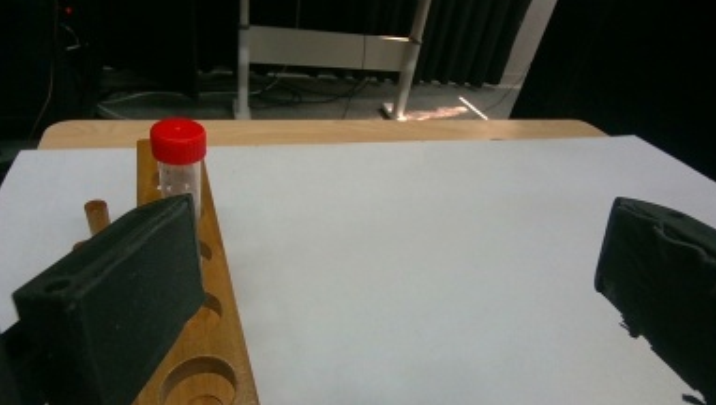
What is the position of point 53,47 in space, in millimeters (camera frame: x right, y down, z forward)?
(-858, -436, 1135)

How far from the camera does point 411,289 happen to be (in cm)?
29.6

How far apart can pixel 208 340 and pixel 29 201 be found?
0.825ft

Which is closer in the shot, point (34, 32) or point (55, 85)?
point (34, 32)

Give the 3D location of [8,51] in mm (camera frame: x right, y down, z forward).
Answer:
(-947, -409, 1093)

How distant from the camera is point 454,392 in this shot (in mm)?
237

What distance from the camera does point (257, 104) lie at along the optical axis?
74.43 inches

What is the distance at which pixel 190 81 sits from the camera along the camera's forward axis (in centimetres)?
153.9

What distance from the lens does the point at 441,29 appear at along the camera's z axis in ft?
7.496

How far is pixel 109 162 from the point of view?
13.90 inches

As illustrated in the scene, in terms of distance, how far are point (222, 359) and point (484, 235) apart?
0.913ft

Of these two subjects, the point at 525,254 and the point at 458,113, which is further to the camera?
the point at 458,113

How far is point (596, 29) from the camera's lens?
4.323 ft

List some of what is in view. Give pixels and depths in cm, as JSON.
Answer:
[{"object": "wooden rack", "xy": [212, 345], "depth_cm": 14.1}]

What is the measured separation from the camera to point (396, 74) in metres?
2.380

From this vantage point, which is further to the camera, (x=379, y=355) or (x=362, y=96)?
(x=362, y=96)

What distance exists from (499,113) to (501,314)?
2.245 m

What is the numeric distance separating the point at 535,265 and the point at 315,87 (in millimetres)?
1987
